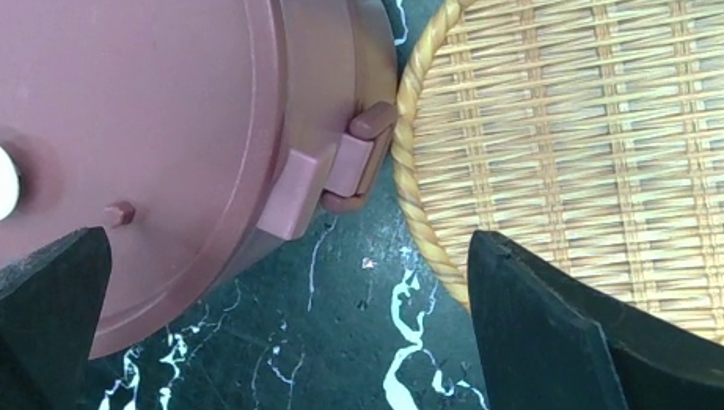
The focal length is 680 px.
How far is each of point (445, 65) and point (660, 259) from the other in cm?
11.5

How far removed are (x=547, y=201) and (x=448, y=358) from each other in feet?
0.288

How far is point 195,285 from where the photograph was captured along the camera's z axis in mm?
155

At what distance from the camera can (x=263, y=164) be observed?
143 millimetres

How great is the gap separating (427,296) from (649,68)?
0.134m

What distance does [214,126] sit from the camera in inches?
6.02

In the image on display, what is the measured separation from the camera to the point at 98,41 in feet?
0.513

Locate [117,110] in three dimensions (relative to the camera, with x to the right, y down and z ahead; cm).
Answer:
(-5.9, -2.3, 15.8)

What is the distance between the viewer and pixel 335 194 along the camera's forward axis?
205mm

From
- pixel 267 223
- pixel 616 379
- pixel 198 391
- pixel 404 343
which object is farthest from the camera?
pixel 198 391

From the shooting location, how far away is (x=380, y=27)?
0.265m

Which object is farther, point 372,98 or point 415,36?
point 415,36

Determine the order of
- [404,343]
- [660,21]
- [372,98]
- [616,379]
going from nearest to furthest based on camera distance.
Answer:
[616,379] < [372,98] < [660,21] < [404,343]

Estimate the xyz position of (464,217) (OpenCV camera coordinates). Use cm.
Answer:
(4.2, 0.5, 28.9)

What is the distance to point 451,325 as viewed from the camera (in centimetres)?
31.7

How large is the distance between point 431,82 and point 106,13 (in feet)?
0.503

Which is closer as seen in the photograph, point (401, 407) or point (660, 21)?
point (660, 21)

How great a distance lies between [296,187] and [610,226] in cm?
17.3

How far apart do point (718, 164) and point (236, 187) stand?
0.203 m

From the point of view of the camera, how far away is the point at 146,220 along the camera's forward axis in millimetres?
162

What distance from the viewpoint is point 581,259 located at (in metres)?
0.285

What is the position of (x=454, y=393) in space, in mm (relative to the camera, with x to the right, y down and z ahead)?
(42, 86, 322)
